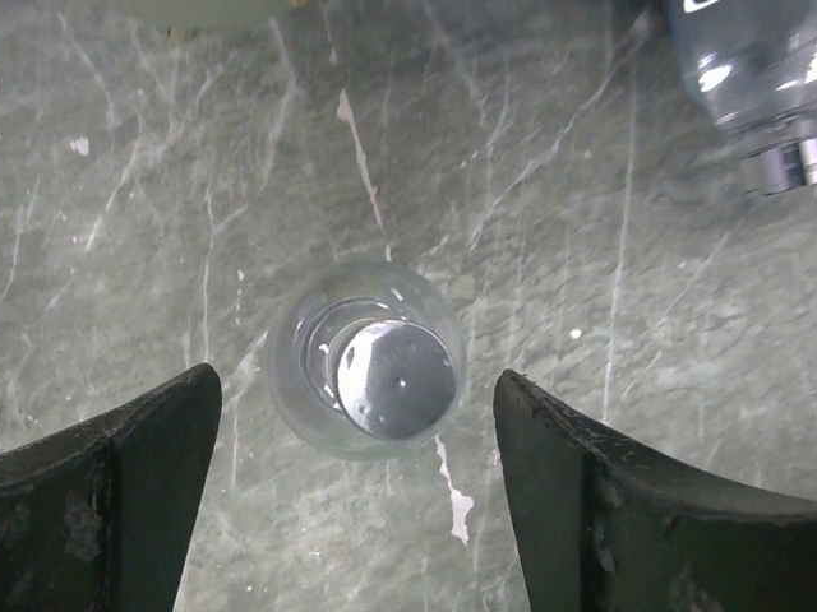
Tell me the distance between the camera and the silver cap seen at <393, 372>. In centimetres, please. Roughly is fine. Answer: 15
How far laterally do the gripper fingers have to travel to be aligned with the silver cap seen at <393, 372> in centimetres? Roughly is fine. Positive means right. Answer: 1
